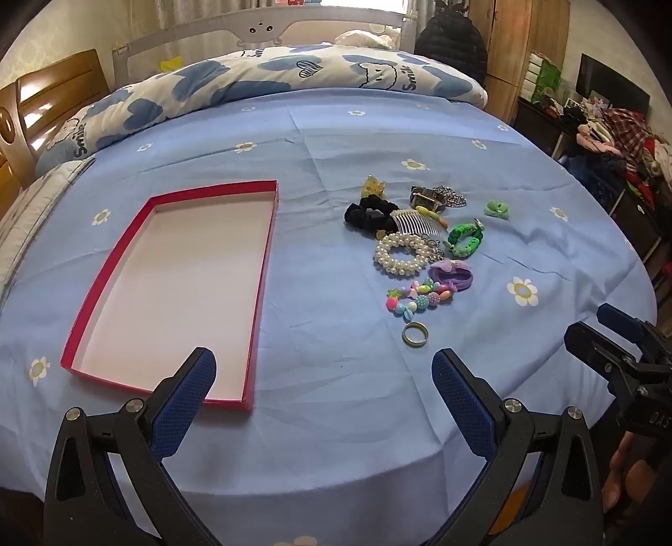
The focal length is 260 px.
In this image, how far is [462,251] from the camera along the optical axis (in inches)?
10.61

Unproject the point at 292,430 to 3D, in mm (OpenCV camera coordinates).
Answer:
(-22, 109, 160)

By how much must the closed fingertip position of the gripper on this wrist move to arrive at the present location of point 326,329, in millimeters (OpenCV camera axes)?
(3, 10, 88)

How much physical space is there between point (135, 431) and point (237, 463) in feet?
0.41

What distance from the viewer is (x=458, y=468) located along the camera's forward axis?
5.21 inches

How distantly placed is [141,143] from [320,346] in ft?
2.55

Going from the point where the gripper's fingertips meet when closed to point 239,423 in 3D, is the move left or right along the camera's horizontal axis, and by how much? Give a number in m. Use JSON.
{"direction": "left", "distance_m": 0.062}

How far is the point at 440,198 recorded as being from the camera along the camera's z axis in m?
0.36

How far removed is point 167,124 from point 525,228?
981mm

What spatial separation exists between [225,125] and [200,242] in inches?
17.54

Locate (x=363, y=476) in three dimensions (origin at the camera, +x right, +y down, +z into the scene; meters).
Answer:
(0.027, 0.133, 0.134)

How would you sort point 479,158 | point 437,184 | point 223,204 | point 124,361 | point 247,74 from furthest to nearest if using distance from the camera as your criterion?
point 247,74, point 479,158, point 437,184, point 223,204, point 124,361

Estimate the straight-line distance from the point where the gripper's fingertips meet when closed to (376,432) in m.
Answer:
0.09

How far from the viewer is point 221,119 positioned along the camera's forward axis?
590mm

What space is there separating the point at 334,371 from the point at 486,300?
0.17 metres

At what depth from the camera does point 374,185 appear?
0.34 m

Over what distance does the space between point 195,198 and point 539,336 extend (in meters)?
0.47

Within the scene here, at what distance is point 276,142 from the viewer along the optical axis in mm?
467

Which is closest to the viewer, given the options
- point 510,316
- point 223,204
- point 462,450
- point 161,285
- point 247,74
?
point 462,450

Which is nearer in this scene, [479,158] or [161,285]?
[161,285]

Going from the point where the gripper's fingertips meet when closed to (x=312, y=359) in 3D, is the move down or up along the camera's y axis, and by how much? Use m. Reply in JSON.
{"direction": "down", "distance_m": 0.031}

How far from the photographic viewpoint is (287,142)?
0.47 meters

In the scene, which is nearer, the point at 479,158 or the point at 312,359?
the point at 312,359

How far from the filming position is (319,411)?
17.0 centimetres

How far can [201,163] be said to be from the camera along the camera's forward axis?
0.43 meters

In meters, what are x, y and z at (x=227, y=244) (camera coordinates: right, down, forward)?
(-0.113, -0.038, 0.288)
